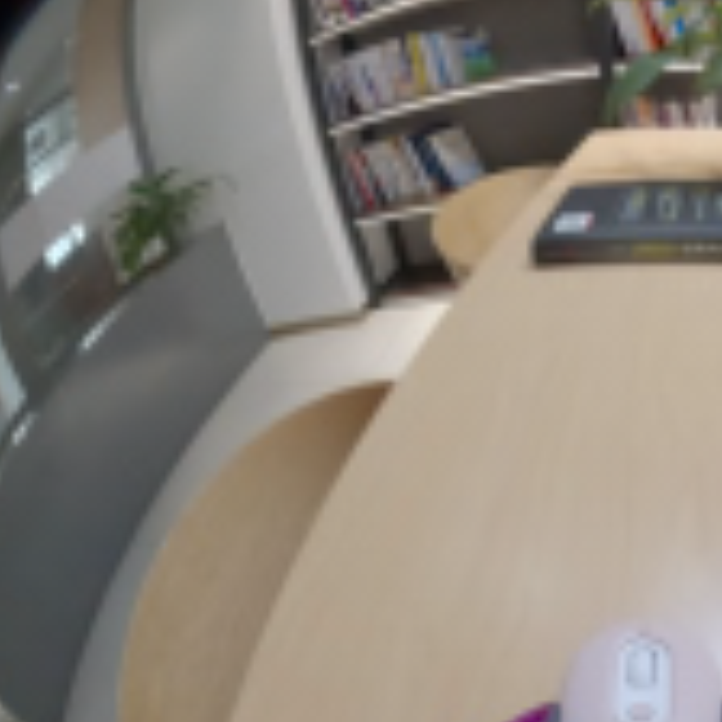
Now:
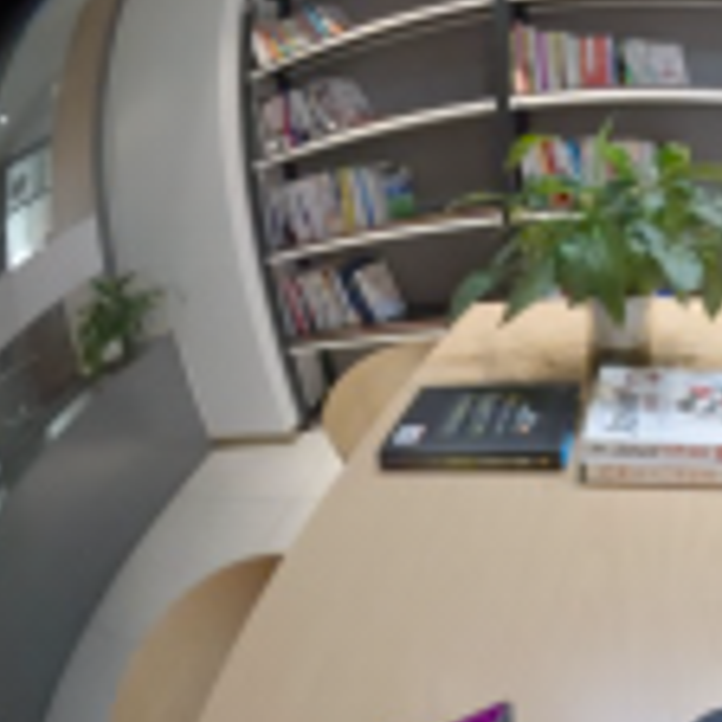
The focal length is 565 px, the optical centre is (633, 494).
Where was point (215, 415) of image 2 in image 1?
[273, 303]
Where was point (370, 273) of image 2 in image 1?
[446, 138]
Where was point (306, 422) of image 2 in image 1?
[375, 298]
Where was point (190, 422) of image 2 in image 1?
[244, 313]
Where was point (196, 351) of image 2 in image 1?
[250, 237]
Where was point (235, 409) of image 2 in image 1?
[295, 293]
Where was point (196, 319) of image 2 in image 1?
[250, 203]
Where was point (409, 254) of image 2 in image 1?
[489, 115]
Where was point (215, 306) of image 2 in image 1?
[271, 186]
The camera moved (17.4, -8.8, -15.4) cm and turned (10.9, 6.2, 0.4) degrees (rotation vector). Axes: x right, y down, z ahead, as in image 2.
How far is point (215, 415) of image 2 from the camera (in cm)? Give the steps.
Same point in image 1: (273, 303)
Lens distortion: too large to triangulate
Depth ≈ 218.1 cm
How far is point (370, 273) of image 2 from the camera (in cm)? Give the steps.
Same point in image 1: (446, 138)
Lens distortion: too large to triangulate
Depth ≈ 201.0 cm
